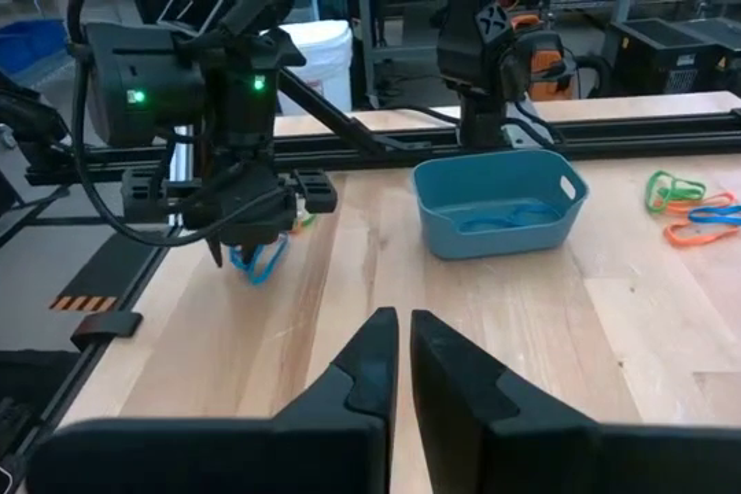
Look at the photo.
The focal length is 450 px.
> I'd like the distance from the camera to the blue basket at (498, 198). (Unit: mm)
~485 mm
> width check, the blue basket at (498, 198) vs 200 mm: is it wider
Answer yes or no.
No
